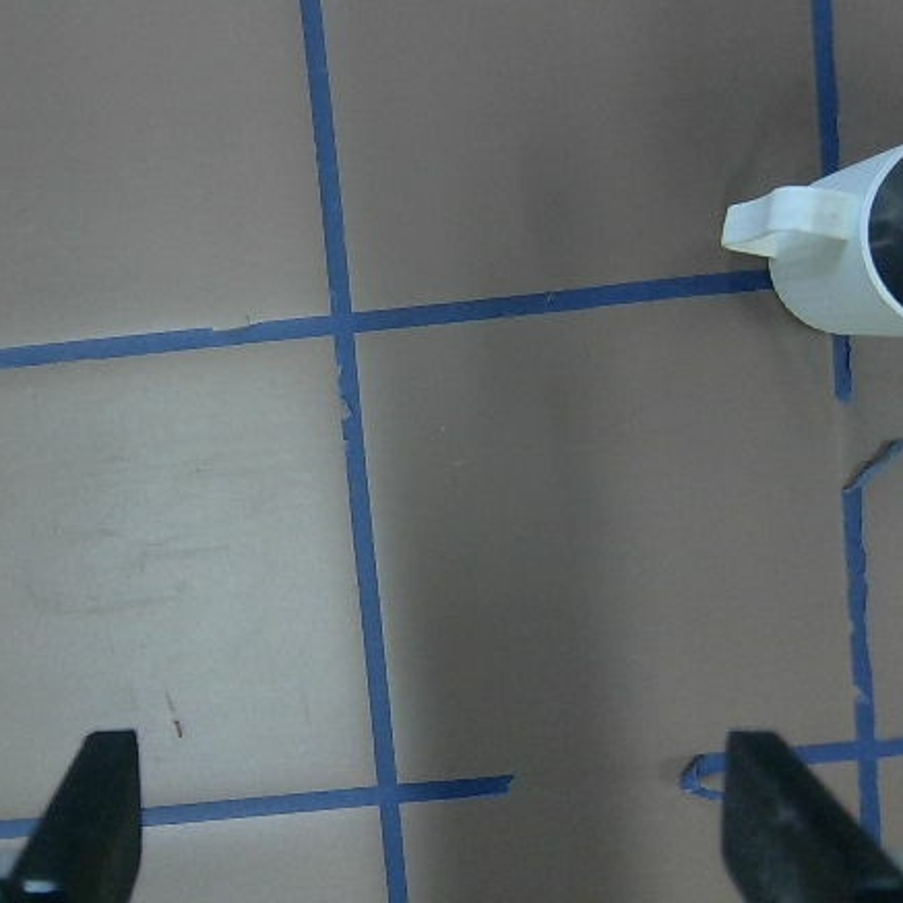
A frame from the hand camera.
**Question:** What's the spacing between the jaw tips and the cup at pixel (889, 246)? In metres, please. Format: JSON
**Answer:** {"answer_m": 0.409}

